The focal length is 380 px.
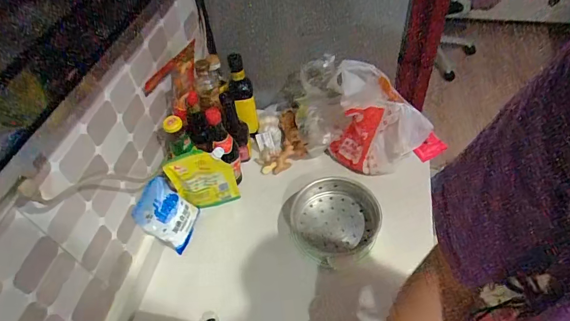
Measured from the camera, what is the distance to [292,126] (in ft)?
3.159

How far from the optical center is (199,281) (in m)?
0.797

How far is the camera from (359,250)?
0.772 m

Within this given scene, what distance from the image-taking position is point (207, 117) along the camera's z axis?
777mm

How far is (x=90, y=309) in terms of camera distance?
624 millimetres

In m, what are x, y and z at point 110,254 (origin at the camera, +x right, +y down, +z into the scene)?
(-0.309, 0.167, 0.668)

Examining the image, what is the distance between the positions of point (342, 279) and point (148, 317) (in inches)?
15.06

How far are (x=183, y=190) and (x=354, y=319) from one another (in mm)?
434

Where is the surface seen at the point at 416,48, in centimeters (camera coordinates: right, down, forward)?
(31.9, -27.2, 91.5)

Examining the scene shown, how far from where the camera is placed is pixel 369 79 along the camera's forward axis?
84.8cm

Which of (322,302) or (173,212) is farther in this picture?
(173,212)

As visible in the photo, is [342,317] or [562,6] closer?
[342,317]

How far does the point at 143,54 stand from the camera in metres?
0.691

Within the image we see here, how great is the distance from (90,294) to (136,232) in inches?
5.64

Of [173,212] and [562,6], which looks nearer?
[173,212]

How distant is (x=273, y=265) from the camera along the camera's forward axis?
32.23 inches

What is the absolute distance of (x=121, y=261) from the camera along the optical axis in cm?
70.1

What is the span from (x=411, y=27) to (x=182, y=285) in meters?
0.769

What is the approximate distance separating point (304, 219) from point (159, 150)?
34.5cm

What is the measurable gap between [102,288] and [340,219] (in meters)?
0.484

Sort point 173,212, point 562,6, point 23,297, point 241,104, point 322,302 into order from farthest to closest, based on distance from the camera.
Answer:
1. point 562,6
2. point 241,104
3. point 173,212
4. point 322,302
5. point 23,297

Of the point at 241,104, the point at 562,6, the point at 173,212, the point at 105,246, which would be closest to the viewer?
the point at 105,246

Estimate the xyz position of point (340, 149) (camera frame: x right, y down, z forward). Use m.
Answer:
(0.132, -0.026, 0.900)
